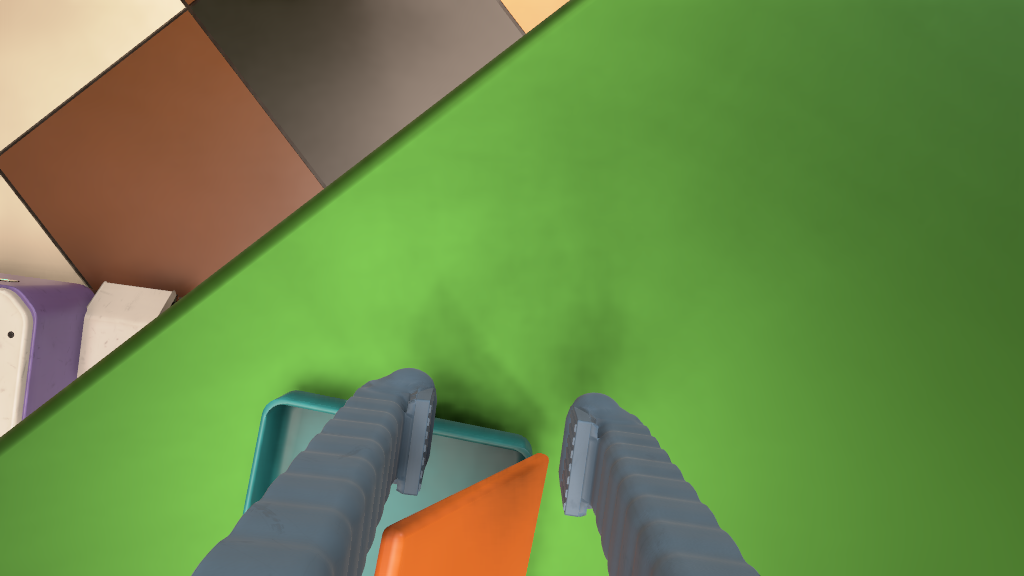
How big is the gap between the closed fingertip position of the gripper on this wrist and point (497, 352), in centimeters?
8.0

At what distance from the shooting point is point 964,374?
1.209 ft

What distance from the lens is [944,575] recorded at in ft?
1.217

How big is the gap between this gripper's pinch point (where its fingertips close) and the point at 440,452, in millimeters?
83

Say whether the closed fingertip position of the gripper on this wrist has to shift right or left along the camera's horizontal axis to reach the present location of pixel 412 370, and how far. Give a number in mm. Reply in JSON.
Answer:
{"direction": "left", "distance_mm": 37}

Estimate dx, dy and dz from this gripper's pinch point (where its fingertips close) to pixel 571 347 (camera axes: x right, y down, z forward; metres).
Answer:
(0.039, -0.033, 0.074)

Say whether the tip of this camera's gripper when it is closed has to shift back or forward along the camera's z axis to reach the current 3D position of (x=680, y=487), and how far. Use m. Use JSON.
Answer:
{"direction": "back", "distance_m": 0.100}

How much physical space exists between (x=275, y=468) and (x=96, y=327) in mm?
757

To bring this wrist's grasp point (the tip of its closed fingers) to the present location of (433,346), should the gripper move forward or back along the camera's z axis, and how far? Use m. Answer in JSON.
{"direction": "forward", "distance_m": 0.074}

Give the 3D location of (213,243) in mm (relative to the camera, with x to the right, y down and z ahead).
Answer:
(-479, -71, 1085)

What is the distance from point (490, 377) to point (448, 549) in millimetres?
136

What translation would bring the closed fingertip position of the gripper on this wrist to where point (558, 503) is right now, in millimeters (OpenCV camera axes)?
(32, 53, 76)

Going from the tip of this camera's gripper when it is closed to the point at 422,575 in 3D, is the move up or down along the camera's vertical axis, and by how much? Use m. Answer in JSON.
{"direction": "down", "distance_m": 0.030}

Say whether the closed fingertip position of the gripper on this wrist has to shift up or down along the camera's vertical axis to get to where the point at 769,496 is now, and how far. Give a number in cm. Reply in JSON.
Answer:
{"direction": "down", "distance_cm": 4.9}

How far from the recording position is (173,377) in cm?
37.1

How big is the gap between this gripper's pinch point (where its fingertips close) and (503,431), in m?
0.070

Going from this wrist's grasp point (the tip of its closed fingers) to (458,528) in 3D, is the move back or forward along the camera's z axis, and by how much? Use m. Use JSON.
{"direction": "back", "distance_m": 0.049}

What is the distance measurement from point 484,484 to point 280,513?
5.58 inches

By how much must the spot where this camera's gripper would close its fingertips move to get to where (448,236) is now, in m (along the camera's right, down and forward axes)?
(-0.028, -0.094, 0.073)

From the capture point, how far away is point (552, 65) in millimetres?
366
